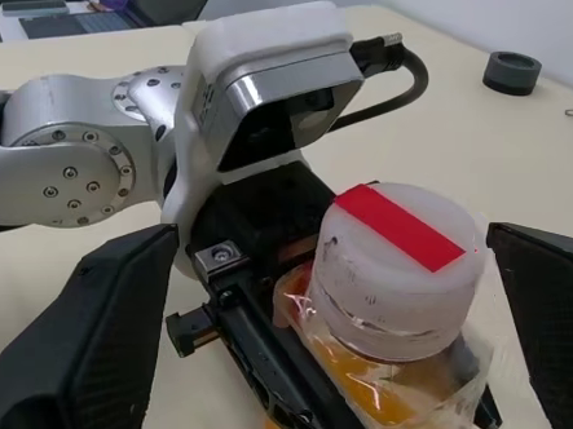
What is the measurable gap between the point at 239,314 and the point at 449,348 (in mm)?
61

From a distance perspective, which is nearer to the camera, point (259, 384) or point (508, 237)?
point (508, 237)

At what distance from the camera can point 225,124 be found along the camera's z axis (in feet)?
0.436

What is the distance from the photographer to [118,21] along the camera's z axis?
101.7cm

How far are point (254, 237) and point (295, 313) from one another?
0.100 ft

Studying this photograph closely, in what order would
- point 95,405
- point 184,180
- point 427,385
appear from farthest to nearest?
point 184,180 → point 427,385 → point 95,405

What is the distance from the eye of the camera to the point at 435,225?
11.4 cm

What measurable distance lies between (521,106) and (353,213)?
537mm

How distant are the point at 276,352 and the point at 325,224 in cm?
4.4

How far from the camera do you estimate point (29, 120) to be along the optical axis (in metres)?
0.191

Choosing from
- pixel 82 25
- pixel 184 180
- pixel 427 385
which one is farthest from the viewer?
pixel 82 25

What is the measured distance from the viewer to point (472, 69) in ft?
2.134

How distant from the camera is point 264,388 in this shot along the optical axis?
14.0 cm

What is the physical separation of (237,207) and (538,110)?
0.516 meters

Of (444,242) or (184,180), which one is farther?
(184,180)

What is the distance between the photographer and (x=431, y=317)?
4.25 inches

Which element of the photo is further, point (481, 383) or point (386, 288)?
point (481, 383)

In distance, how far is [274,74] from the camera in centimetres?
12.7

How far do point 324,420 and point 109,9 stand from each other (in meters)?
1.149

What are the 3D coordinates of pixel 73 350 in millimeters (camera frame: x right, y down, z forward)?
(-26, 17, 63)

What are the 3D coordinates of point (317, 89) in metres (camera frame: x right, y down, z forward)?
(0.008, -0.032, 0.131)

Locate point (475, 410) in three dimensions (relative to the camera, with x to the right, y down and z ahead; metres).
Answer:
(0.048, 0.050, 0.131)

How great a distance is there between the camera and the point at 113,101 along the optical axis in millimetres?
210
